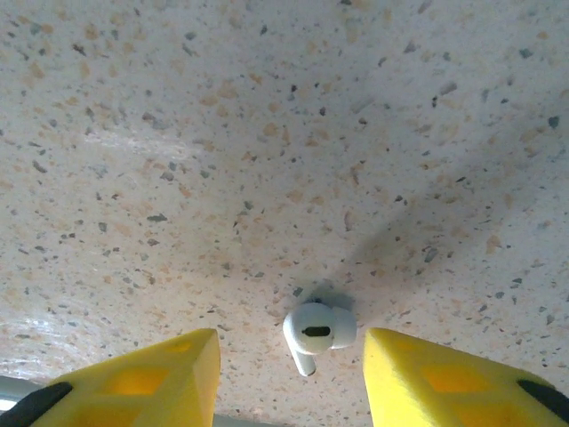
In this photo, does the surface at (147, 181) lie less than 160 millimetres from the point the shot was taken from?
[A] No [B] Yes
B
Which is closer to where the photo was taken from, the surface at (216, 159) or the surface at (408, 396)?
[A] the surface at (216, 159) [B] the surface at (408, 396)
B
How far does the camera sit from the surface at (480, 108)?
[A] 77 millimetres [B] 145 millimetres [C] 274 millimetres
A
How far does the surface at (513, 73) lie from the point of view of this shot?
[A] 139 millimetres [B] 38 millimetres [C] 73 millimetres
C
